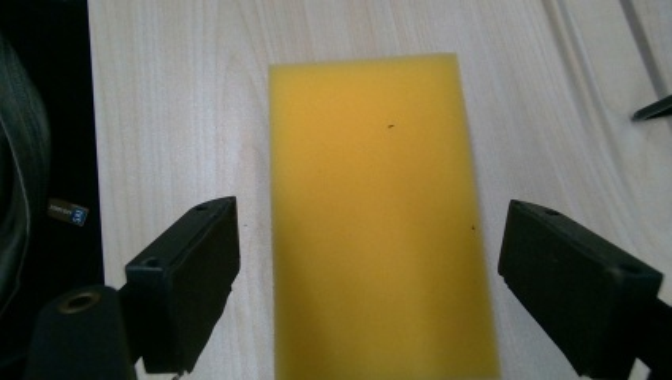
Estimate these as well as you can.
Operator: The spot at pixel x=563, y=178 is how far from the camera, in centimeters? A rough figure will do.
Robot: 15
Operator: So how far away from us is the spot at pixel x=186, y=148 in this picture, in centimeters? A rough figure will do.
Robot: 16
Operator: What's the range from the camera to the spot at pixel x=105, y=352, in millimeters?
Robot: 50
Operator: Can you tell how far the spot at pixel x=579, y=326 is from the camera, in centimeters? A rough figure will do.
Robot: 7
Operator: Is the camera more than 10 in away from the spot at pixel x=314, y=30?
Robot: No.
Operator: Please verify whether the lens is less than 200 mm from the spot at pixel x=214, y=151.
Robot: Yes.
